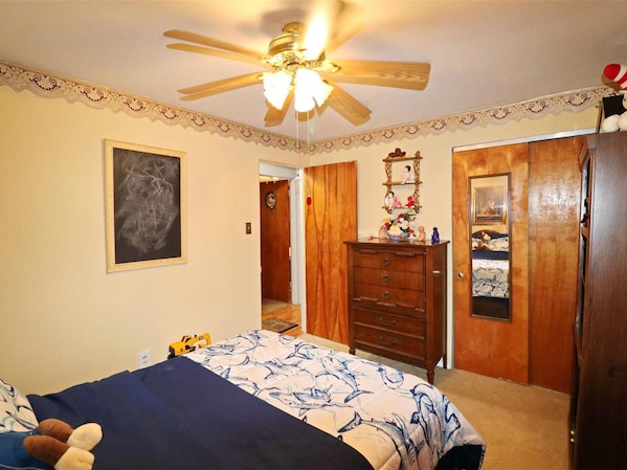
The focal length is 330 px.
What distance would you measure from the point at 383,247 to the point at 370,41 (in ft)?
5.43

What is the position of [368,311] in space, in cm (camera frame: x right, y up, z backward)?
(52, -71, -302)

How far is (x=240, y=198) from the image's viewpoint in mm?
3254

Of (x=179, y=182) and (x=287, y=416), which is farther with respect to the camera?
(x=179, y=182)

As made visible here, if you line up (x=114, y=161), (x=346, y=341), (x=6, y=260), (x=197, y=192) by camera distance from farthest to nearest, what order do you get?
(x=346, y=341)
(x=197, y=192)
(x=114, y=161)
(x=6, y=260)

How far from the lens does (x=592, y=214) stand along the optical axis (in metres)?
1.43

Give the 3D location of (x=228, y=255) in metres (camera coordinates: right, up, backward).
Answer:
(-0.81, -0.20, -3.17)

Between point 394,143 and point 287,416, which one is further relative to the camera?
point 394,143

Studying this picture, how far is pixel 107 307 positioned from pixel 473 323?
298cm

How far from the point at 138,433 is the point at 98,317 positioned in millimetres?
1464

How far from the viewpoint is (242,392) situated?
1487 millimetres

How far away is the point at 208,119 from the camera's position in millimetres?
2987

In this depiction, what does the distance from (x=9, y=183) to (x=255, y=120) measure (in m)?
1.89

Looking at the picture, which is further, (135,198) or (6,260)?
(135,198)

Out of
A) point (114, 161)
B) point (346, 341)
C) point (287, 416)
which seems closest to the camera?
point (287, 416)

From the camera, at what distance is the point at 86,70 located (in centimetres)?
209

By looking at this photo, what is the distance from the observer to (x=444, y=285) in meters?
2.97

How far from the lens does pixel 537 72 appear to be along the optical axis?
2.09 metres

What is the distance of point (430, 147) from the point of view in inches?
122

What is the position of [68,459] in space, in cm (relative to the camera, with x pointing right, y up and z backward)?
(-68, -62, -93)

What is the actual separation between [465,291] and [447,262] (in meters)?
0.30

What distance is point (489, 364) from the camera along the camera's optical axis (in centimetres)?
285

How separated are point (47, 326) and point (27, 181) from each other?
0.91 metres
